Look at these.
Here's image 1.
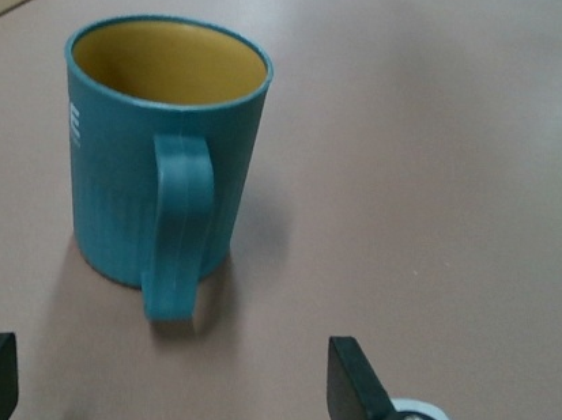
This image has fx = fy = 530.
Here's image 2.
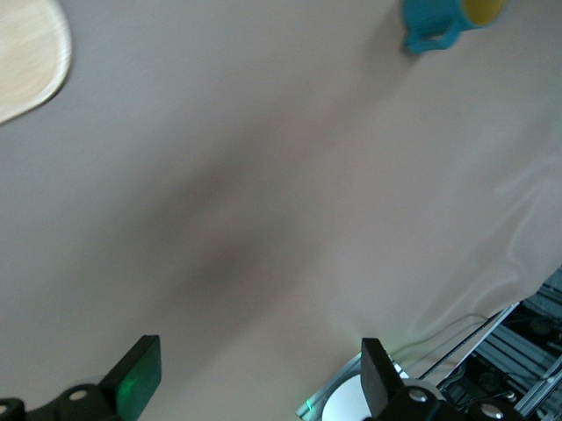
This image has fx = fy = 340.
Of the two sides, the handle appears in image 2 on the right.
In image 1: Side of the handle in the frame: left.
